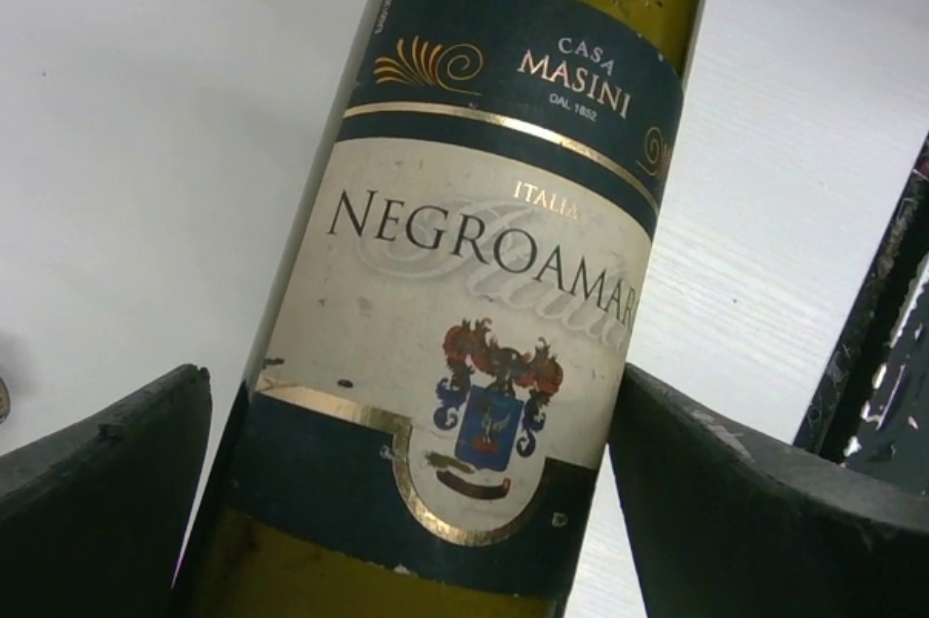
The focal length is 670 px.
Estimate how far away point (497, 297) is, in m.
0.105
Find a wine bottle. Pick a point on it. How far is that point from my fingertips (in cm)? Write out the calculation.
Where the fingertips would meet: at (405, 378), depth ≈ 14.9 cm
Wine bottle: at (386, 537), depth ≈ 9.8 cm
Forward = object depth − fingertip depth = 9.8 − 14.9 = -5.1 cm
Right of the fingertips ≈ -0.2 cm
Down from the fingertips ≈ 1.7 cm
Straight-line distance = √(forward² + right² + down²) = √((-5.1)² + (-0.2)² + 1.7²) = 5.4 cm
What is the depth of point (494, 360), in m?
0.104
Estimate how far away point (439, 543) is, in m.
0.099
